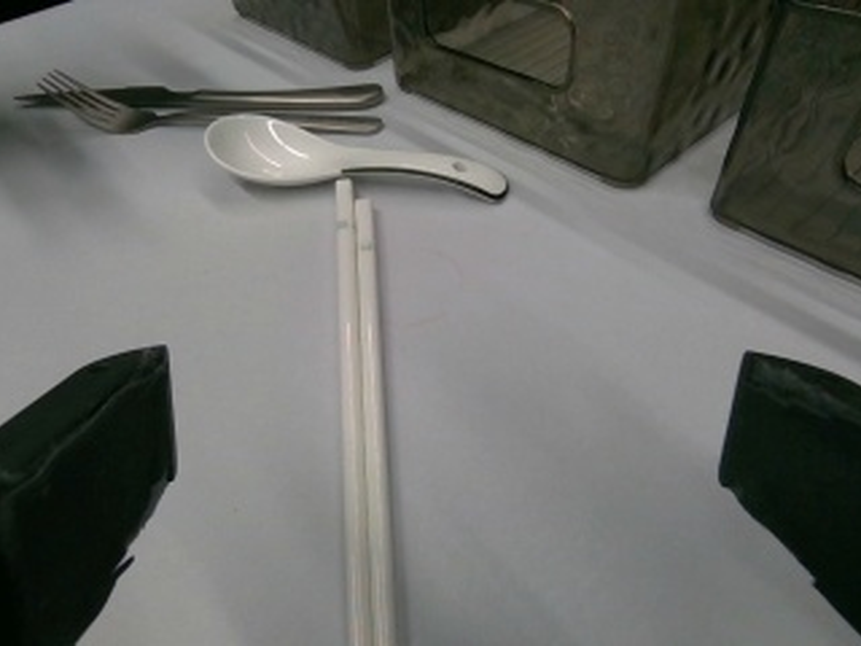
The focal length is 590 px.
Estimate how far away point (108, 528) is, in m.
0.07
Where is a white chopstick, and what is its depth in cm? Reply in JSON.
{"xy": [353, 547], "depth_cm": 15.1}
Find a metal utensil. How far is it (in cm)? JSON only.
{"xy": [119, 119], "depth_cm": 32.5}
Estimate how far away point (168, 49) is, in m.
0.40
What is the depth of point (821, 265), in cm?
19.3
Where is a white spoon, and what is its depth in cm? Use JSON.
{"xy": [267, 152], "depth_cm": 27.1}
